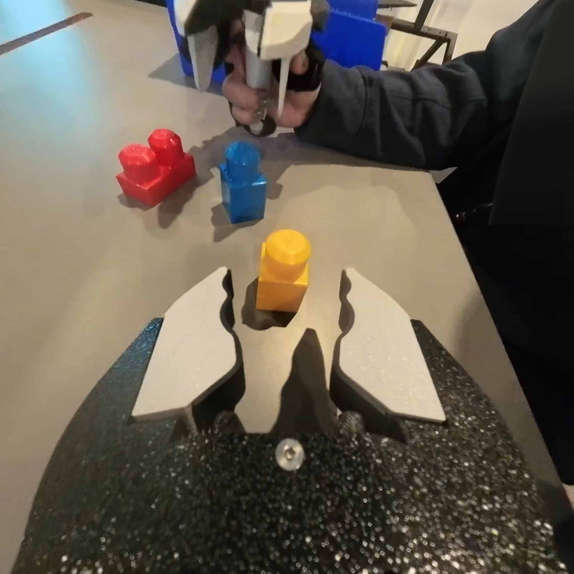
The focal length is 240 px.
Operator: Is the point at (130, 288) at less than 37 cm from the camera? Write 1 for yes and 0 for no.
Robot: 1
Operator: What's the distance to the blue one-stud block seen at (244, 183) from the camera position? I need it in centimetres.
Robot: roughly 19.2 cm
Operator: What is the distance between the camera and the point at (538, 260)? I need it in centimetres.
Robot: roughly 20.2 cm
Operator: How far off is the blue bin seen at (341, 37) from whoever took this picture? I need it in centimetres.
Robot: roughly 30.1 cm
